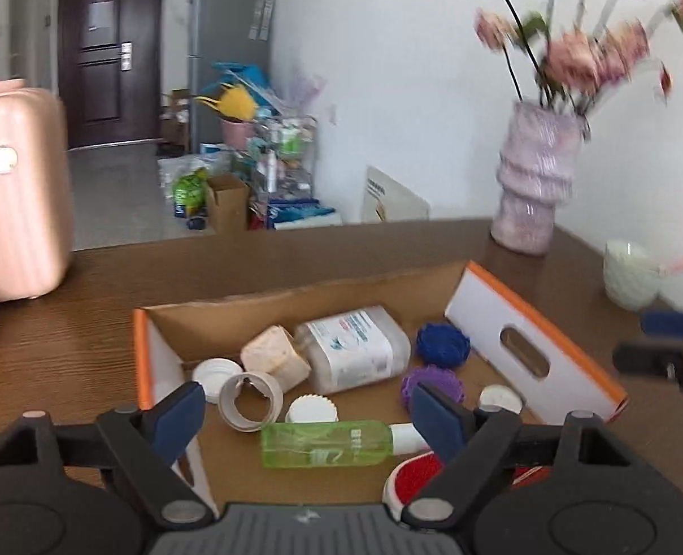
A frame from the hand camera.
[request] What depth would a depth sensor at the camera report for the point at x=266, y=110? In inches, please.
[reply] 85.7 inches
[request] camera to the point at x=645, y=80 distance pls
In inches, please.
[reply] 21.6 inches
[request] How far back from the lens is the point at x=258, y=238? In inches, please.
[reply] 23.0 inches
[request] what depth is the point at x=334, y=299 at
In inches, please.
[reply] 14.5 inches
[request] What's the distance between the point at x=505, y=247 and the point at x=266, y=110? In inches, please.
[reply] 73.6 inches
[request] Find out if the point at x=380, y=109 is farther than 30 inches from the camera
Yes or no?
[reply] yes
